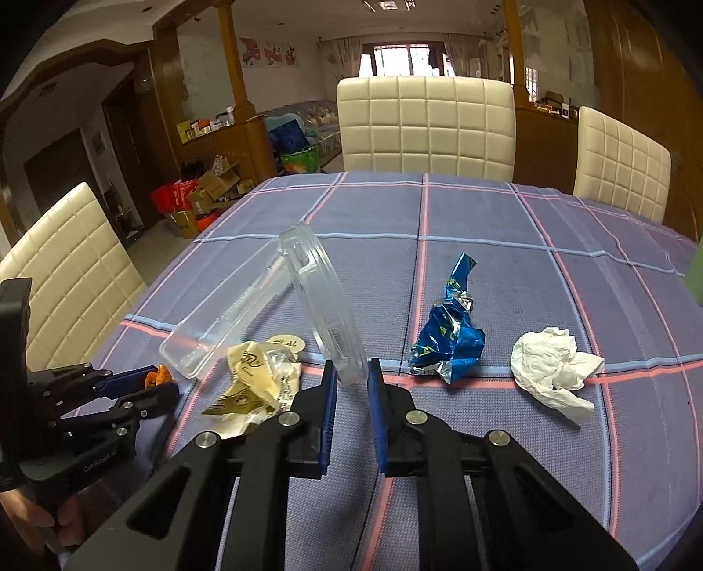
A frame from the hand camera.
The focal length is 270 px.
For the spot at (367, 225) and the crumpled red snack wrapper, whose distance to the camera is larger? crumpled red snack wrapper not visible
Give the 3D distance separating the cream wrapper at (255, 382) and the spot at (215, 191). approx. 232.6cm
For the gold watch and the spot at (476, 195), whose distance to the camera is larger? not found
